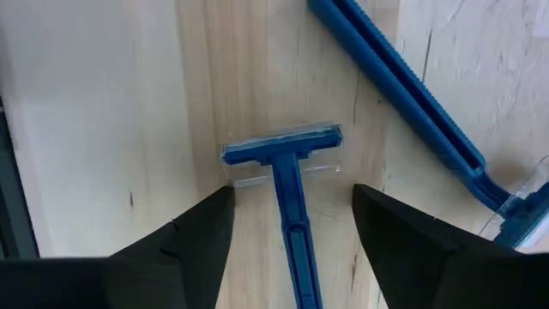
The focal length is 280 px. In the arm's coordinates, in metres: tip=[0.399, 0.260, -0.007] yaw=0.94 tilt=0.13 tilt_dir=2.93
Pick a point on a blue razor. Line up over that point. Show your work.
Blue razor: at (287, 185)
Where the gripper would land: (300, 201)
Error right in the image ≈ -0.005 m
Error up in the image ≈ 0.012 m
Image right, in the arm's axes = (cos(yaw), sin(yaw)) = (cos(0.94), sin(0.94)) = (0.590, 0.808)
Image up, in the arm's axes = (-sin(yaw), cos(yaw)) = (-0.808, 0.590)
Move = error right × image right + error up × image up = -0.005 × (0.590, 0.808) + 0.012 × (-0.808, 0.590) = (-0.013, 0.003) m
Goal = tip + move = (0.399, 0.260) + (-0.013, 0.003) = (0.386, 0.263) m
Distance to move = √((-0.013)² + 0.003²) = 0.013 m
Lined up before moving (within 0.02 m)? 0.013 < 0.02, so yes
